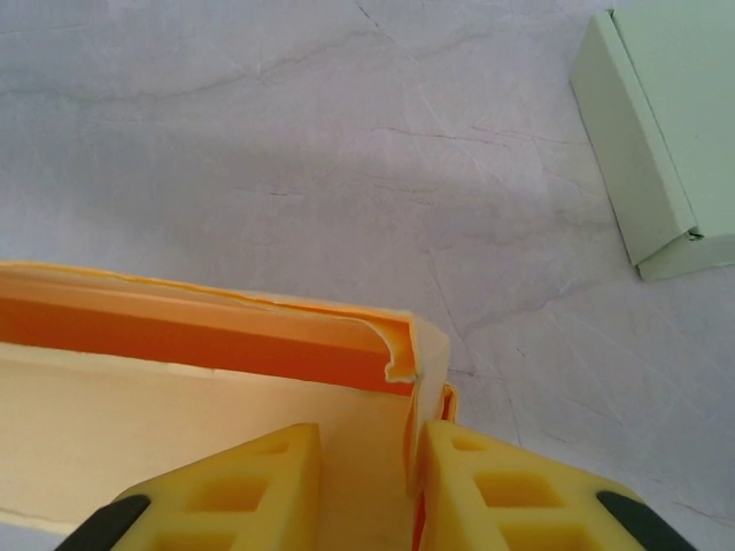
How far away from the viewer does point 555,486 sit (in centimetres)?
6.5

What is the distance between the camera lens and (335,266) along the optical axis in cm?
21.3

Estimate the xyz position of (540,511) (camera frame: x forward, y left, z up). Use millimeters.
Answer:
(58, -23, -31)

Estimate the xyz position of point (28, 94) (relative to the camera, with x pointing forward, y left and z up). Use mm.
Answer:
(266, 199, 109)

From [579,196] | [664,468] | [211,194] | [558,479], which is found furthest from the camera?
[211,194]

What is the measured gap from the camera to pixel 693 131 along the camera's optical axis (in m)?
0.16

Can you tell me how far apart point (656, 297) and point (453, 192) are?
0.10m

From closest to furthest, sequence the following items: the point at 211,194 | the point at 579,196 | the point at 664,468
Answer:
1. the point at 664,468
2. the point at 579,196
3. the point at 211,194

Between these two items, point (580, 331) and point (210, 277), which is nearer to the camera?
point (580, 331)

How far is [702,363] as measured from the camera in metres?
0.18

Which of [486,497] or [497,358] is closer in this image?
[486,497]

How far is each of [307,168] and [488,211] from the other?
0.09 meters

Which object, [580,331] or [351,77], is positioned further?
[351,77]

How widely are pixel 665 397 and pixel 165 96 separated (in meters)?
0.29

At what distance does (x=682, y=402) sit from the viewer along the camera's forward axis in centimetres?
18.0

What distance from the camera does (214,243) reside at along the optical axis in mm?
225

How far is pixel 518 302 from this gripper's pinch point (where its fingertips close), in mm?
127

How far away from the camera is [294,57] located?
24.7 centimetres

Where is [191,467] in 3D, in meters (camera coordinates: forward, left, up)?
(0.072, 0.027, -0.030)

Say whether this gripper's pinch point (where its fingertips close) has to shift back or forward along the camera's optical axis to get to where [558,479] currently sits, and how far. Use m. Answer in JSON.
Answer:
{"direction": "back", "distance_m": 0.026}

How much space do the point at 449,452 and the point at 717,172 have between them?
0.15 metres

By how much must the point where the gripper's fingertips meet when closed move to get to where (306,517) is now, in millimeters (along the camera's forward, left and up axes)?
(-16, 11, -6)

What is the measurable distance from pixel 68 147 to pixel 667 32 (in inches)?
11.69

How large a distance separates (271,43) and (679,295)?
24.0 cm

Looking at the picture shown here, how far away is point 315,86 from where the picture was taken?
24.0 centimetres

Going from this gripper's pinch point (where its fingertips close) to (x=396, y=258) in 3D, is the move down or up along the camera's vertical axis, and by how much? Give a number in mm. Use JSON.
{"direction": "up", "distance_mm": 44}

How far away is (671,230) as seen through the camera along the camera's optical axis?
0.16 m
